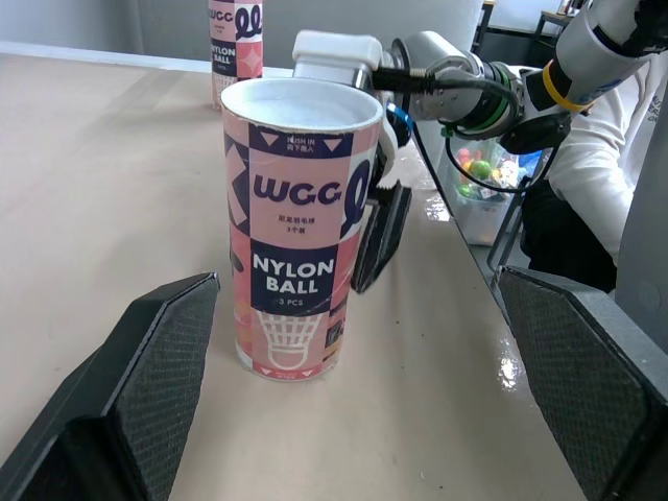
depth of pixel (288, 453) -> 193 millimetres.
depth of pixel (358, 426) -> 208 millimetres.
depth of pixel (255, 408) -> 210 millimetres.
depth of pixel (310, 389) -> 223 millimetres.
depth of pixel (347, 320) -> 269 millimetres.
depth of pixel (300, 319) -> 197 millimetres.
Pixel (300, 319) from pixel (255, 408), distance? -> About 56 millimetres, straight-line.
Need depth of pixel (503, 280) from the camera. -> Somewhere near 93 millimetres.
